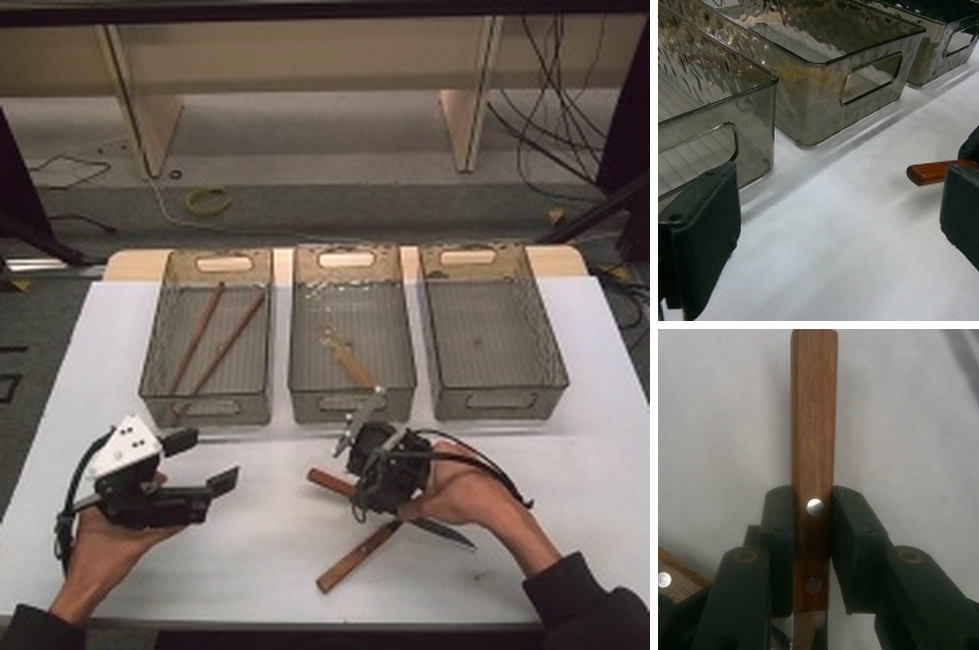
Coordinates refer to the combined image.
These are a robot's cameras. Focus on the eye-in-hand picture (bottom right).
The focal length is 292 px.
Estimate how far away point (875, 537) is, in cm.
6.9
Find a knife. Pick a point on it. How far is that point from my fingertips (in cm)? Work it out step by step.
Where the fingertips would meet: pixel (809, 506), depth ≈ 11.2 cm
Knife: pixel (813, 448), depth ≈ 8.4 cm
Forward = object depth - fingertip depth = 8.4 - 11.2 = -2.8 cm
Right of the fingertips ≈ -0.1 cm
Down from the fingertips ≈ -1.8 cm
Straight-line distance = √(forward² + right² + down²) = √((-2.8)² + (-0.1)² + (-1.8)²) = 3.3 cm
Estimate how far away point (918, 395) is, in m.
0.125
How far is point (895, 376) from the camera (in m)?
0.126
